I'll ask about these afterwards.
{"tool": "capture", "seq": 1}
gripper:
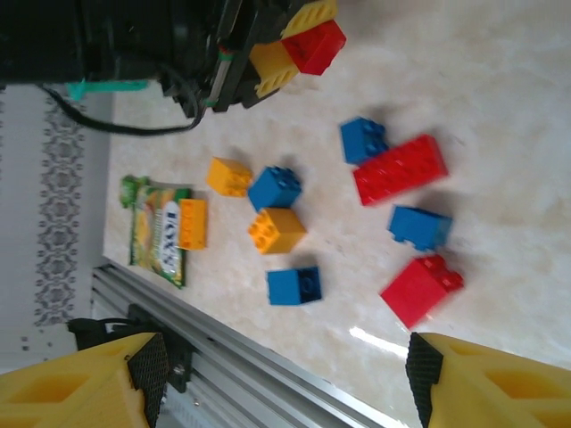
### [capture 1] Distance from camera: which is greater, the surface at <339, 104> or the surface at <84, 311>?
the surface at <84, 311>

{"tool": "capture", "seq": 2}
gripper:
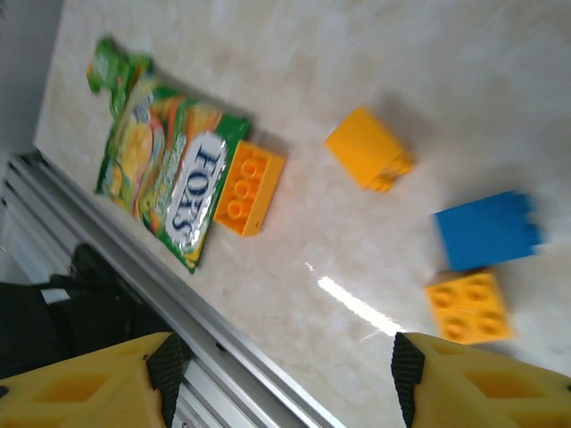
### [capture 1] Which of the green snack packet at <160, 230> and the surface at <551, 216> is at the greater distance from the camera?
the green snack packet at <160, 230>

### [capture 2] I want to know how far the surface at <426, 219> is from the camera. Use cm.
21.3 centimeters

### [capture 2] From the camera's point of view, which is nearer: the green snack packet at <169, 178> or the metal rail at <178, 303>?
the green snack packet

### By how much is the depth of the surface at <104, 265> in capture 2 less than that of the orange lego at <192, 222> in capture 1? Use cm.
6.5 centimeters

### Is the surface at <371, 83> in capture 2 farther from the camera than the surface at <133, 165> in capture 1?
no

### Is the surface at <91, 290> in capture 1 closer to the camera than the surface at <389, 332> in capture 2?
no

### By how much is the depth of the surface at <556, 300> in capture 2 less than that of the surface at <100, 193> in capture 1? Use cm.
57.1 centimeters

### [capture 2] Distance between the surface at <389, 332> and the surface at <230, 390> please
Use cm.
15.8 centimeters

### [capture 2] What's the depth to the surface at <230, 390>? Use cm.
30.4 centimeters

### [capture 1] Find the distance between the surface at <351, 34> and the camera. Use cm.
30.4 centimeters

